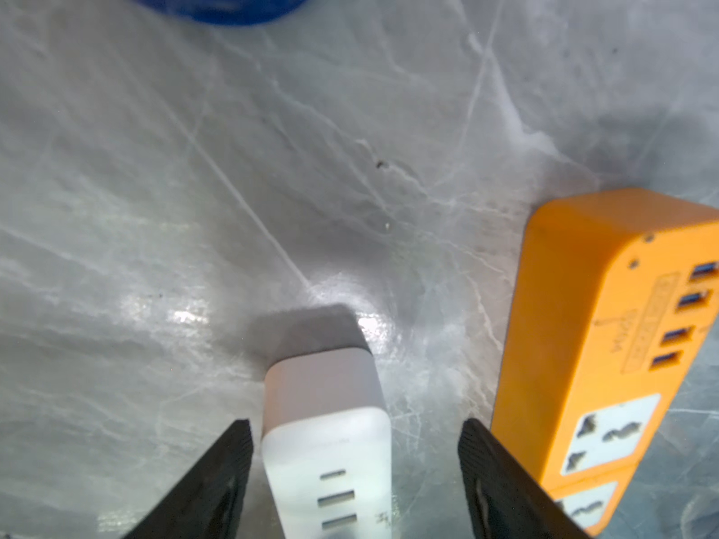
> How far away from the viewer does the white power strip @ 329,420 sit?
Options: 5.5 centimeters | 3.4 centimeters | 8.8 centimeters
8.8 centimeters
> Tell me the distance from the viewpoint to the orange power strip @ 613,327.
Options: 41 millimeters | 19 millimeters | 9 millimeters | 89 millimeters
89 millimeters
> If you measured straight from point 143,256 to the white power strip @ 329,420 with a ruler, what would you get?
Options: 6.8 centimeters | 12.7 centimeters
6.8 centimeters
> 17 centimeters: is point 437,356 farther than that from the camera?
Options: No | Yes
No
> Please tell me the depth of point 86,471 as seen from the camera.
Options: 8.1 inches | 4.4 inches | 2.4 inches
4.4 inches
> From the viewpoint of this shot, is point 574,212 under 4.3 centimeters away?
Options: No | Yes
No
